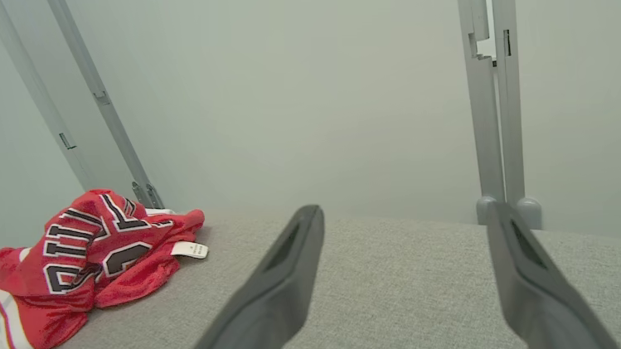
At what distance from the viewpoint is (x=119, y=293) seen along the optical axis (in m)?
0.402

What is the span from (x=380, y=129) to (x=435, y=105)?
11.7 centimetres

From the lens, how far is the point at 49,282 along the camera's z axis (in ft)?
1.267

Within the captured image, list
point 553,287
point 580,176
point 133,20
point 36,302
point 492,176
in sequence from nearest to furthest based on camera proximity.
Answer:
1. point 553,287
2. point 36,302
3. point 580,176
4. point 492,176
5. point 133,20

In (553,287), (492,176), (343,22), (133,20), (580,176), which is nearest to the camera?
(553,287)

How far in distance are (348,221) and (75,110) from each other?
93.3cm

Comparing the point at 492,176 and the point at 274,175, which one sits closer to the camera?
the point at 492,176

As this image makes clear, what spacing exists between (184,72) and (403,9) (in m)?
0.552

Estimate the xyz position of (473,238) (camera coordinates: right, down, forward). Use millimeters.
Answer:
(151, 60, 358)

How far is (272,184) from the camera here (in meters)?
0.961

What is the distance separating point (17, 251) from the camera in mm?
477

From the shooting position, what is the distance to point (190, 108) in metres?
1.018

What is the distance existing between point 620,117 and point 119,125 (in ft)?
3.905

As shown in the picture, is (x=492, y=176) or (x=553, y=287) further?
(x=492, y=176)

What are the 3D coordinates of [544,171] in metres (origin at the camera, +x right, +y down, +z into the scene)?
(0.351, -0.005, 0.565)

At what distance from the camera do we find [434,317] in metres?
0.264

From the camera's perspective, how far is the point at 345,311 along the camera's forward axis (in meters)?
0.300

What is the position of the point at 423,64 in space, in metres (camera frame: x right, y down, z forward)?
(0.175, -0.171, 0.617)

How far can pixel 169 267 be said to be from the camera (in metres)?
0.436

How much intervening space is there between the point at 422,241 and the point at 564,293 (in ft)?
1.003

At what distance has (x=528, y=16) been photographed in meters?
0.497

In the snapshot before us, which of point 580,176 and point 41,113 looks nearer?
point 580,176

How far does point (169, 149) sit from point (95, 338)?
0.819 m
